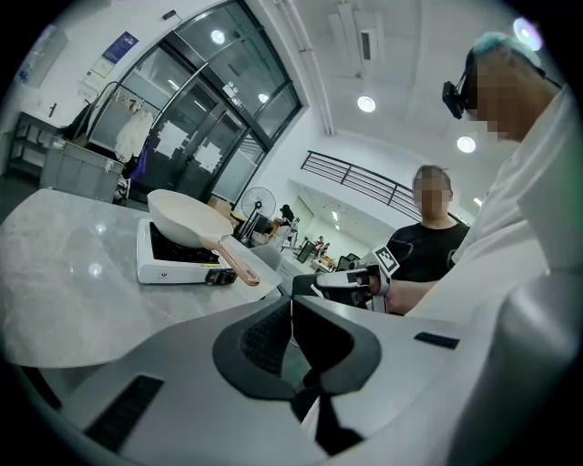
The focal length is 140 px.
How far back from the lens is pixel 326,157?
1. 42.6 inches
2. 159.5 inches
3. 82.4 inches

2

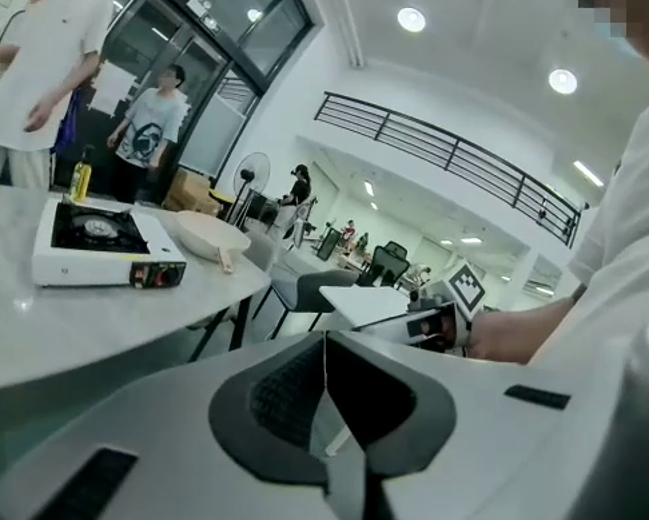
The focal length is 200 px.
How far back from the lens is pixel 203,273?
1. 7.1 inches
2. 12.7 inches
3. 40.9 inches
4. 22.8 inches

4

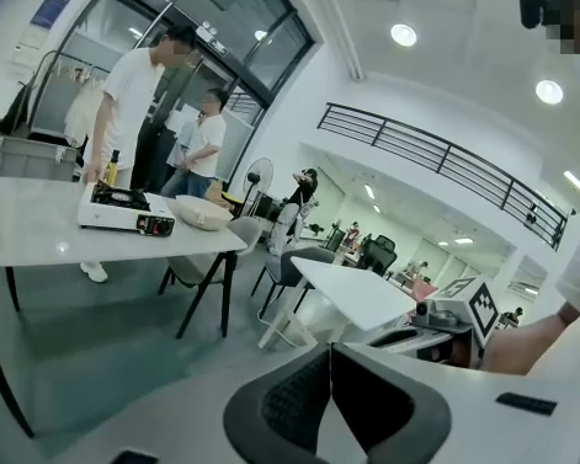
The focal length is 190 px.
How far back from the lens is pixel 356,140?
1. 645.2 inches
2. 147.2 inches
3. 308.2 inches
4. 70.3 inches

2

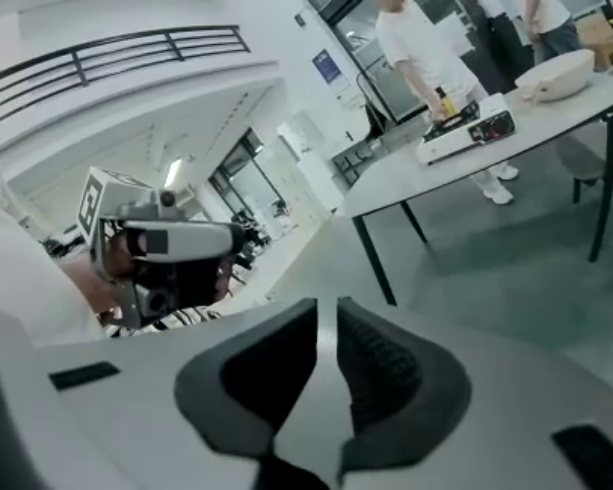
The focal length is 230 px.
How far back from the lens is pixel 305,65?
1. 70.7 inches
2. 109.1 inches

2

